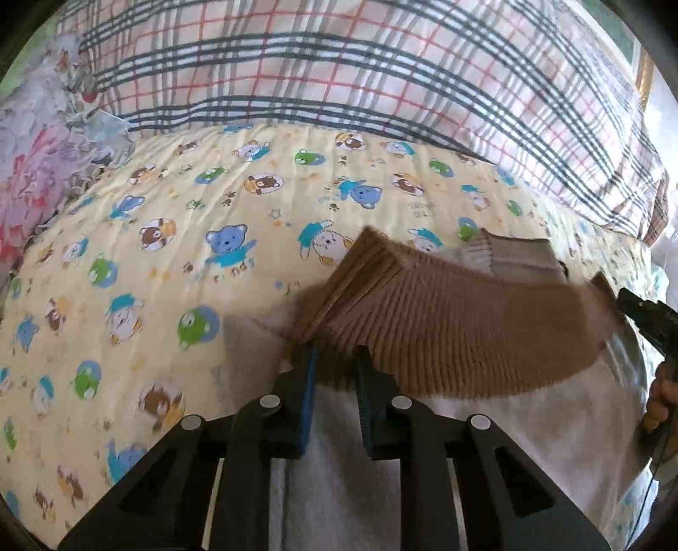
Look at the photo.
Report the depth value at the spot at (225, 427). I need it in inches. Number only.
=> 2.7
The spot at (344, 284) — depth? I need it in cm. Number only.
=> 14.3
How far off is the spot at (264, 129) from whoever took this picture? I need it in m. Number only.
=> 0.238
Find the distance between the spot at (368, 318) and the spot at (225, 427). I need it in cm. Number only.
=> 8.8
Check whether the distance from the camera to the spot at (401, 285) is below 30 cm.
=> Yes.
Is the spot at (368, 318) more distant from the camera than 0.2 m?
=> No.
